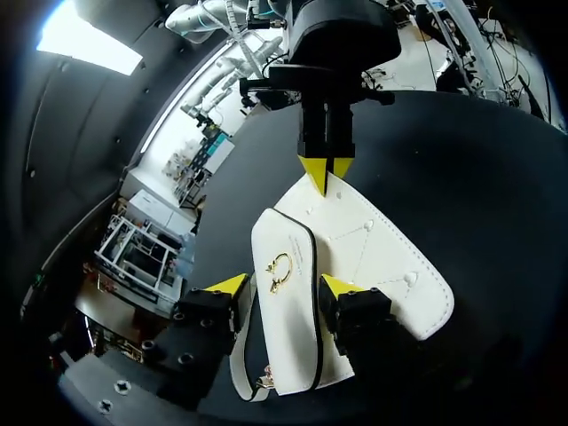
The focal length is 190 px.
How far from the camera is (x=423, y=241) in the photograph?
0.402ft

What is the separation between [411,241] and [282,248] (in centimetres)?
11.8

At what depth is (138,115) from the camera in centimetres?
396.7

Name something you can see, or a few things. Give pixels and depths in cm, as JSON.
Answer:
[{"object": "bag", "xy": [288, 347], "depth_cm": 11.7}]

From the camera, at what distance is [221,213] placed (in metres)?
0.62

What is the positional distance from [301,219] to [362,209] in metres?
0.08

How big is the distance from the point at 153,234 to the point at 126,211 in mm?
1173

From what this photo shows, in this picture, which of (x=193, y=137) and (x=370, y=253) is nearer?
(x=370, y=253)

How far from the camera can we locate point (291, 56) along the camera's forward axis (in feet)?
0.37

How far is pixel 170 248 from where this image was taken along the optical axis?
3.65m

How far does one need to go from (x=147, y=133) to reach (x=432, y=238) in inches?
260.23

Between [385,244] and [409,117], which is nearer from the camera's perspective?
[385,244]

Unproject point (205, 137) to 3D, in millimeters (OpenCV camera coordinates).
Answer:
(-2256, -2143, 4789)

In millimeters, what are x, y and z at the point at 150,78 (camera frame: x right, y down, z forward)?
(-3988, -3977, 3447)

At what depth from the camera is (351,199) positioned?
0.483 feet

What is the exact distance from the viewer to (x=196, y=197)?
544.8 centimetres

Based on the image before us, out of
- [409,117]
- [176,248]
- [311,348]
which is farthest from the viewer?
[176,248]

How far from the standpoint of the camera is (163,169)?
5.10m
